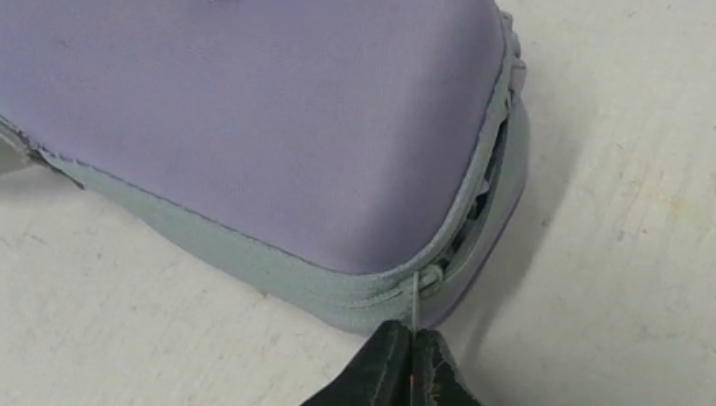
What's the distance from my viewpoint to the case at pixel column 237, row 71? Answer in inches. approx. 5.8 inches
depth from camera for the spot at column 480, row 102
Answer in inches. approx. 5.4 inches
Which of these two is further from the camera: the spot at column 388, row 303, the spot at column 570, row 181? the spot at column 570, row 181
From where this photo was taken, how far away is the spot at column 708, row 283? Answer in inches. approx. 5.8 inches
